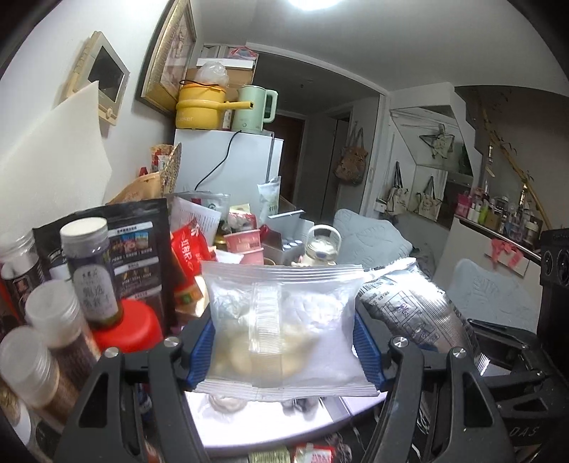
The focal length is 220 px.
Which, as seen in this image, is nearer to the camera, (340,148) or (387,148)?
(387,148)

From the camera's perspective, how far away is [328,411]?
0.27m

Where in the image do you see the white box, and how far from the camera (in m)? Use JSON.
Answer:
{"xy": [270, 424], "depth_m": 0.240}

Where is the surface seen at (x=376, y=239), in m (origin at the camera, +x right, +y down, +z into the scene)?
(0.344, -0.005, 0.757)

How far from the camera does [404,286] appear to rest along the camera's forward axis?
0.364 ft

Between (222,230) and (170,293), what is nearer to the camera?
(170,293)

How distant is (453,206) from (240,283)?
9.478 ft

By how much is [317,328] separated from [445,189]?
2977mm

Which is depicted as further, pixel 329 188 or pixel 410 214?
pixel 329 188

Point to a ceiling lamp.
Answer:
(313, 3)

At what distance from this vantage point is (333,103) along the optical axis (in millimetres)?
2456

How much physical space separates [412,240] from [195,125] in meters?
2.31

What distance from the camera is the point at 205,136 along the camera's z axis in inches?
33.35

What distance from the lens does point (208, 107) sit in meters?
0.77

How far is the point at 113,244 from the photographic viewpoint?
0.773 ft

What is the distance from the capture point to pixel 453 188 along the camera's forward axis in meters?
2.04

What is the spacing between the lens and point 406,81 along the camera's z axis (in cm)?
126.8

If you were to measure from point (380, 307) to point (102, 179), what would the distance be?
55.0 cm

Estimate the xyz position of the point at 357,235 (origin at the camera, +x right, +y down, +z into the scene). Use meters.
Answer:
(0.299, -0.023, 0.844)
